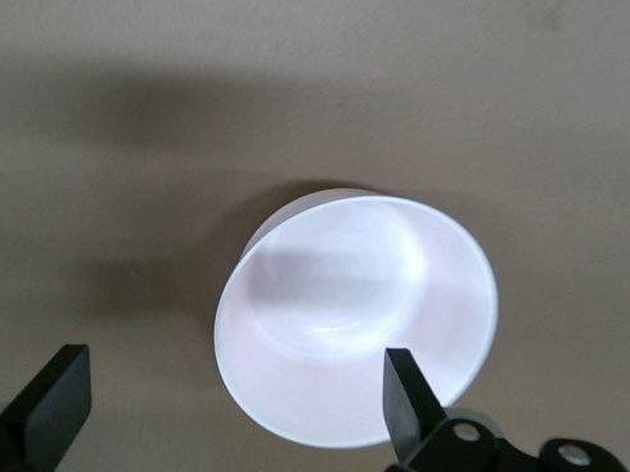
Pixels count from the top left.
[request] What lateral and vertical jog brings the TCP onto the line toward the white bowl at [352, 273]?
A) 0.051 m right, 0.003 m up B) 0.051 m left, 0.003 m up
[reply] A
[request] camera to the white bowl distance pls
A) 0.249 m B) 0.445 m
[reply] A
